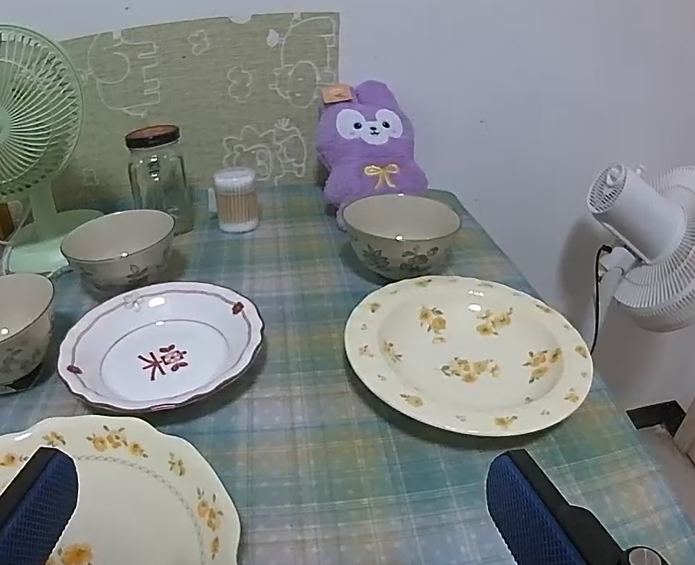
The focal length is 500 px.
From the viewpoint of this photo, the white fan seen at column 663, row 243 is 0.663 m away.
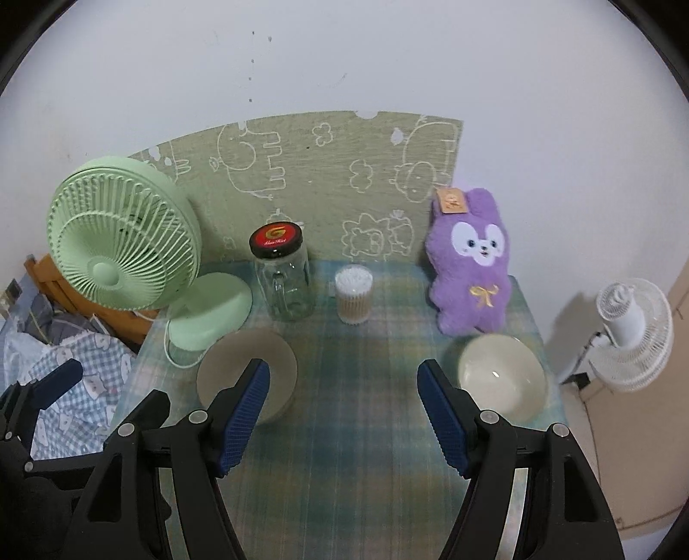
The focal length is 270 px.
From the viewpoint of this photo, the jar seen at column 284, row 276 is 0.336 m away.
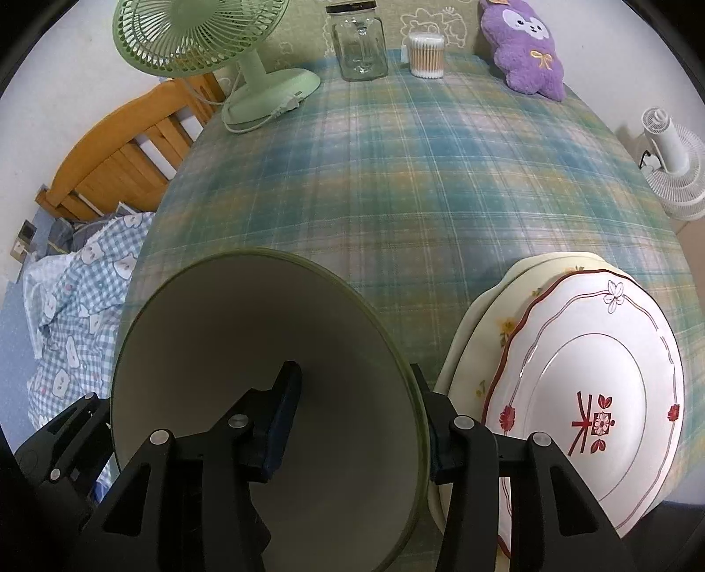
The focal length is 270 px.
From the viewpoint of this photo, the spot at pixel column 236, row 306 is 0.101 m away.
